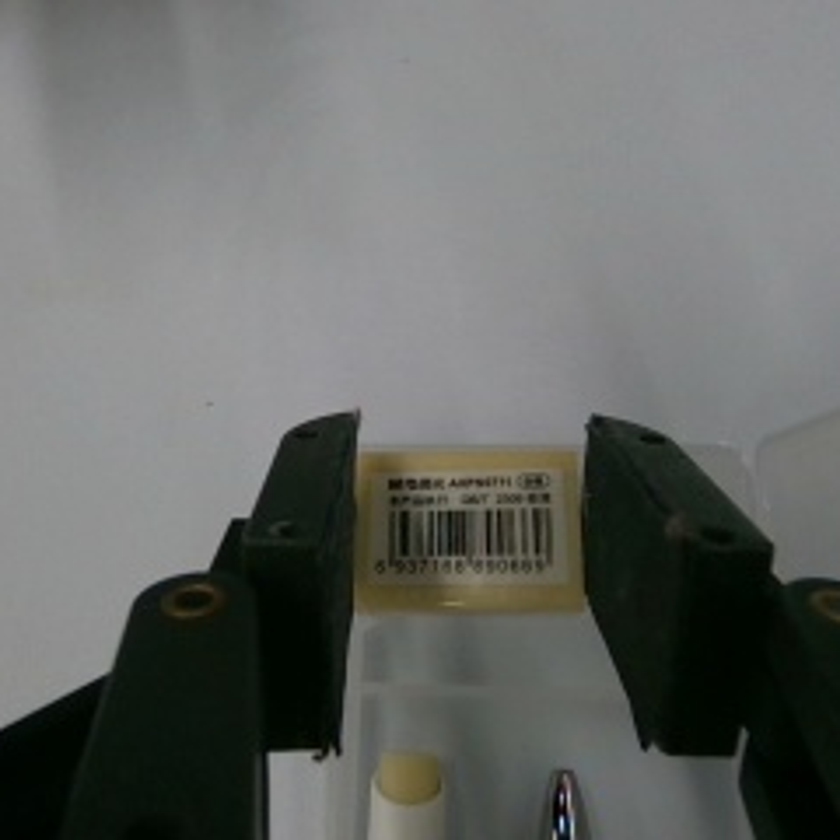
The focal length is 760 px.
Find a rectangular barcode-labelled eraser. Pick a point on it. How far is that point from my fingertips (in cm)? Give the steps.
Where the fingertips would meet: at (454, 464), depth ~ 11.2 cm
Rectangular barcode-labelled eraser: at (470, 512), depth ~ 9.3 cm
Ahead = object depth - fingertip depth = 9.3 - 11.2 = -1.9 cm
Right of the fingertips ~ 0.0 cm
Down from the fingertips ~ 0.5 cm
Distance = sqrt(ahead**2 + right**2 + down**2) = sqrt((-1.9)**2 + 0.0**2 + 0.5**2) = 2.0 cm
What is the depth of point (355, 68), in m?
0.200
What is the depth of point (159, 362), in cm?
17.3
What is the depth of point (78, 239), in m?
0.187
